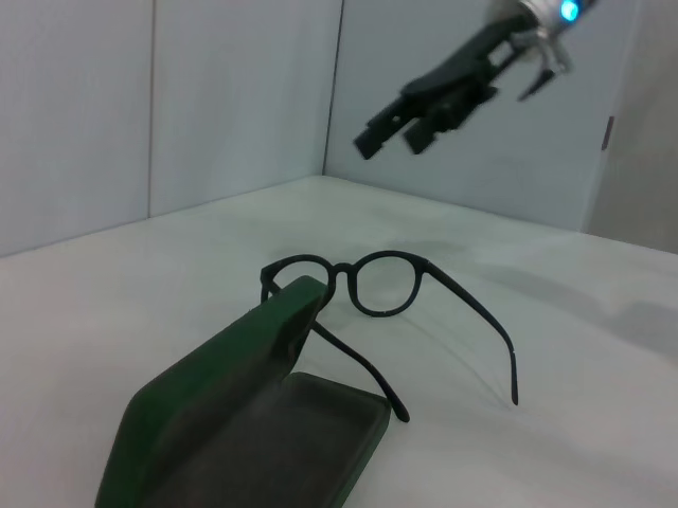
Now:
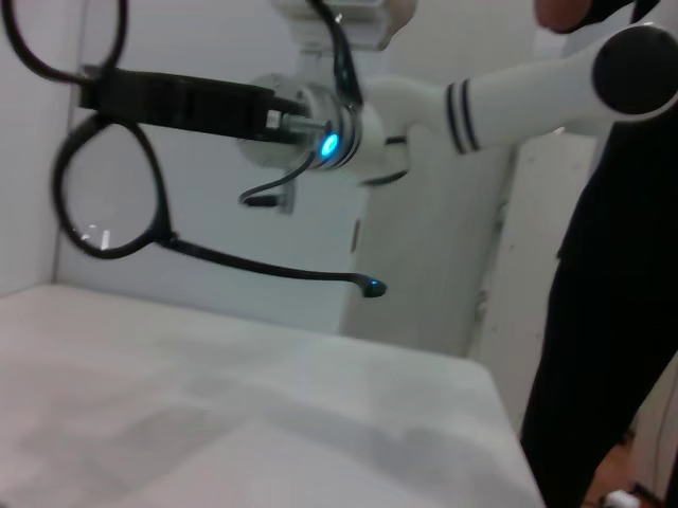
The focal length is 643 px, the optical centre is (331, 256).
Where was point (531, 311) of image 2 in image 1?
out of view
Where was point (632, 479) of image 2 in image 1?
out of view
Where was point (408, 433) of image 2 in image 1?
[648, 316]
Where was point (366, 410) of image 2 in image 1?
[605, 293]
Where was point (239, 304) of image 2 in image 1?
[482, 198]
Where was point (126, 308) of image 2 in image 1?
[381, 197]
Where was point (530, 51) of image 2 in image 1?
out of view
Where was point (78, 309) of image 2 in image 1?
[343, 195]
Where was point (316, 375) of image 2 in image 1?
[555, 262]
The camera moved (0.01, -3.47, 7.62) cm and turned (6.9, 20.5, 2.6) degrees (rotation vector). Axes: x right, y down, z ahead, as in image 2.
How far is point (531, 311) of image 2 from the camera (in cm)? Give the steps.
Match in image 1: out of view, so can't triangulate
Estimated depth ~ 187.5 cm
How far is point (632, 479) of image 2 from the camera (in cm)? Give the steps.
Match in image 1: out of view, so can't triangulate
Estimated depth ~ 190.3 cm
